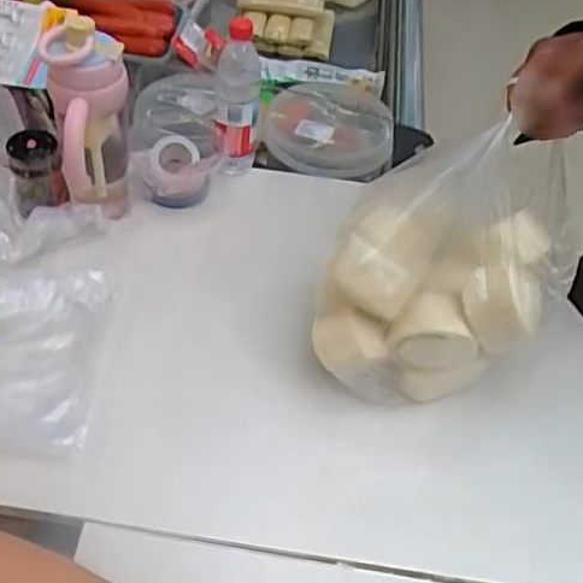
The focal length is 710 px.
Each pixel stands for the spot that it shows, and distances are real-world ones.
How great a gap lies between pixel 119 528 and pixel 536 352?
47.8cm

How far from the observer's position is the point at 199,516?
722 mm

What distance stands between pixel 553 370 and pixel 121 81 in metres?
0.60

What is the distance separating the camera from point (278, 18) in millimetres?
1846

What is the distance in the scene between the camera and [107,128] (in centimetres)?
90.7

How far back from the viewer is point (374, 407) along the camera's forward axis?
0.86 metres

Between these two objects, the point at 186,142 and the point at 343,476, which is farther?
the point at 186,142

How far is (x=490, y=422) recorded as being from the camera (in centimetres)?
83.4

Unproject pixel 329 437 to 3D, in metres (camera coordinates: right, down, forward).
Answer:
(0.045, 0.174, 0.847)

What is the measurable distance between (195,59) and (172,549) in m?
1.18

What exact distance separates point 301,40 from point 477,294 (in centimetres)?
119.7

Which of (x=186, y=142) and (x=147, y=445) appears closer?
(x=147, y=445)

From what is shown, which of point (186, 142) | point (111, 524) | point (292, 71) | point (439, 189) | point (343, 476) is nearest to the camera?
point (111, 524)

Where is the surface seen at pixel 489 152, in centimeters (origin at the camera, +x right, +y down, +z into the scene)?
(19.7, -13.8, 74.4)

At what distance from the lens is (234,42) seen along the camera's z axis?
1000 millimetres

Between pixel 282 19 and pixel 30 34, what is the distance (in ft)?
3.19

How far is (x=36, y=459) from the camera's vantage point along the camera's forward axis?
2.373 ft

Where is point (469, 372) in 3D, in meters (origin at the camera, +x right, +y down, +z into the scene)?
(0.197, 0.091, 0.812)

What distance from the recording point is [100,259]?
3.182ft

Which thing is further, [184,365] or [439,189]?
[184,365]

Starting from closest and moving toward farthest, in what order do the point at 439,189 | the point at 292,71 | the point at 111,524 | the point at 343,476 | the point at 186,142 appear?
the point at 111,524
the point at 439,189
the point at 343,476
the point at 186,142
the point at 292,71

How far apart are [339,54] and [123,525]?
1673 mm

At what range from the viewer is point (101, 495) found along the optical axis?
716 mm
